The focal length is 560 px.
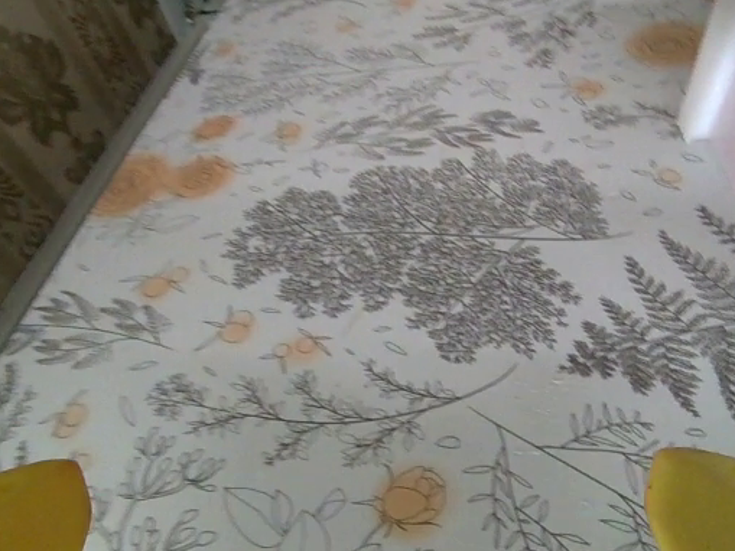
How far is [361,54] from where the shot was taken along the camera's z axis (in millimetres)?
322

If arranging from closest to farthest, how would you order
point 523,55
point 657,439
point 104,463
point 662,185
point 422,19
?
point 657,439 → point 104,463 → point 662,185 → point 523,55 → point 422,19

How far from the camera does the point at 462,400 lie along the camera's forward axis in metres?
0.184

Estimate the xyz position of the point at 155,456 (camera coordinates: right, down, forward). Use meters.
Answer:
(-0.073, 0.062, 0.190)

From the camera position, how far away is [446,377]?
0.623 ft

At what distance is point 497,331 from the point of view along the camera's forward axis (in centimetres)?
19.7

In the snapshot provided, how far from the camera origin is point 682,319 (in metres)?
0.188

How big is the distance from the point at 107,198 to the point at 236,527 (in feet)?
0.608

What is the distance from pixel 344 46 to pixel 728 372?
258 mm

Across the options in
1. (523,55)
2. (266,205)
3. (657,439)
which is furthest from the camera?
(523,55)

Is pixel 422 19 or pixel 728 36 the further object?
pixel 422 19

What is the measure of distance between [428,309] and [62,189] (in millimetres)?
276

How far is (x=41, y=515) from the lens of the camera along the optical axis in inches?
3.21

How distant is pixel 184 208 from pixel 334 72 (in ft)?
0.385

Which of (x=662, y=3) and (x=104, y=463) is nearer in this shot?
(x=104, y=463)

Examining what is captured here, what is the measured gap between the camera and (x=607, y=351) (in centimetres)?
18.6

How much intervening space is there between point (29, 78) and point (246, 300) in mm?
231

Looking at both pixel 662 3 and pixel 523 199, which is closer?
pixel 523 199

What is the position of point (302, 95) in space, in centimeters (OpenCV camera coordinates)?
(-3.6, -9.8, 30.6)

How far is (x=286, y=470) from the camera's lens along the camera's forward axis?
0.179 metres

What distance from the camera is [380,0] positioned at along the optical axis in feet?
1.168

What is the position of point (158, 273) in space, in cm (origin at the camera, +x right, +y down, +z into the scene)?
(-9.1, -0.1, 24.3)

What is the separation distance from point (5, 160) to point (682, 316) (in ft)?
1.151
